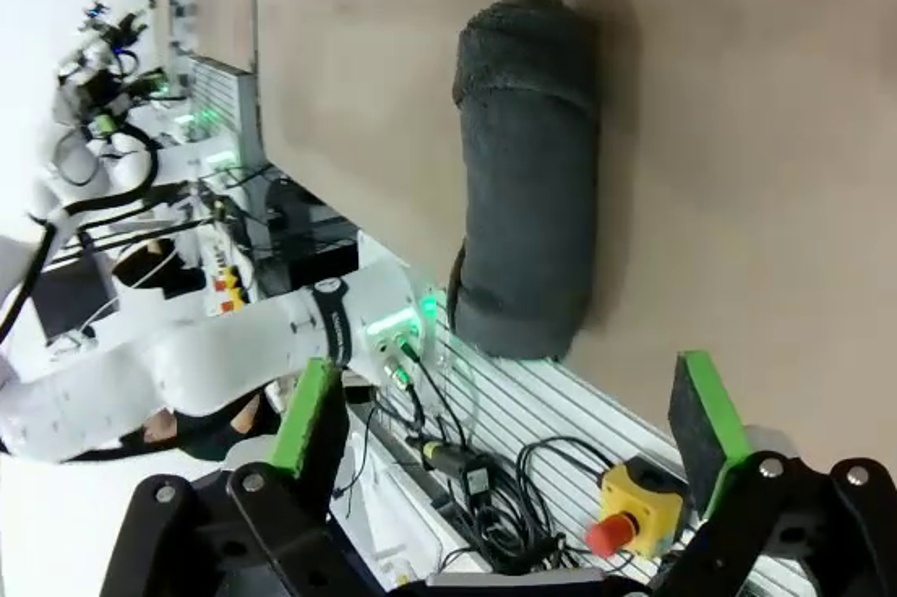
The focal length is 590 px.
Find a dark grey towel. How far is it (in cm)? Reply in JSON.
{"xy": [526, 59], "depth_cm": 27.9}
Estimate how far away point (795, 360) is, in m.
0.261
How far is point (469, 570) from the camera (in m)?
0.865
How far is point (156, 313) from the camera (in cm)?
311.9
